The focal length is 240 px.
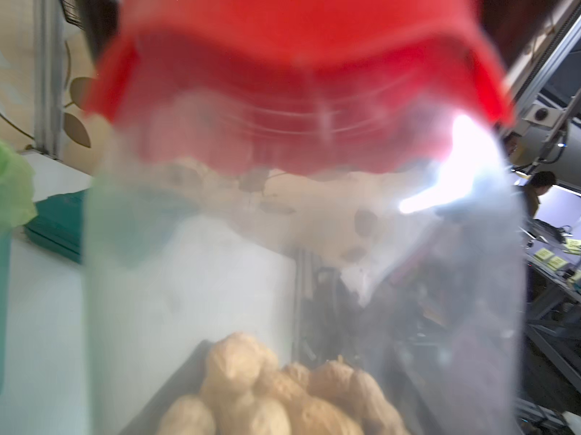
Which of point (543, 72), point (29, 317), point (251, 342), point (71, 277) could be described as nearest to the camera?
point (251, 342)

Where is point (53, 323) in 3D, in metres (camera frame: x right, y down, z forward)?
(-0.321, 0.135, 0.344)

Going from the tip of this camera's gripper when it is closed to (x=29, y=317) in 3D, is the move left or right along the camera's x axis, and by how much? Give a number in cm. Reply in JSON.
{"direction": "left", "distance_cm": 35.1}

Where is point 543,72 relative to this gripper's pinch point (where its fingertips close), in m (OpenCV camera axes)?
(0.553, -0.351, 0.414)

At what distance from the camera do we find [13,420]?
0.263 metres

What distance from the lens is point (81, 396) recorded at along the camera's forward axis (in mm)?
298

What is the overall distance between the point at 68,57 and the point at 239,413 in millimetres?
836

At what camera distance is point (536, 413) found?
1.884 ft

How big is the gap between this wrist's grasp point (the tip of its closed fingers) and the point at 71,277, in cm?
46.9

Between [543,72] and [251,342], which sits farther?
[543,72]

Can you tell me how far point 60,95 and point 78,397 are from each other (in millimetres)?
656

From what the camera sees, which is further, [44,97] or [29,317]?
[44,97]

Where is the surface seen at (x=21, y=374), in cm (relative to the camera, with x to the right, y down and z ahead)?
(-30.8, 16.9, 29.2)

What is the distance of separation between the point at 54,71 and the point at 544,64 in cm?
110.5

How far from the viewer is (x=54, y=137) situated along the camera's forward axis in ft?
2.111

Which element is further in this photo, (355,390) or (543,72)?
(543,72)

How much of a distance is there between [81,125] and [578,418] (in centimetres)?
148.2

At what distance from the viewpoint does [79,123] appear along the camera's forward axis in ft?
2.156

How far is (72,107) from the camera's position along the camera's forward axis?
25.19 inches

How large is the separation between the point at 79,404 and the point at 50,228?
26.4 centimetres

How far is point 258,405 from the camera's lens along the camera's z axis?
85 millimetres

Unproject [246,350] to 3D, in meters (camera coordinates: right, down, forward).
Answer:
(-0.023, 0.065, 0.128)

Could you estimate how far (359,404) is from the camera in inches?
2.47

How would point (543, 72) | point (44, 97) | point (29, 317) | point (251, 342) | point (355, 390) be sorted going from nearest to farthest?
1. point (355, 390)
2. point (251, 342)
3. point (29, 317)
4. point (543, 72)
5. point (44, 97)

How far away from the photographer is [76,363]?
32.1 cm

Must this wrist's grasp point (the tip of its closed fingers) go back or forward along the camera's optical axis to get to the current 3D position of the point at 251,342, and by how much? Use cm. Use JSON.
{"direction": "forward", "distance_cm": 4.4}

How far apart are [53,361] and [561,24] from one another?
1.048 metres
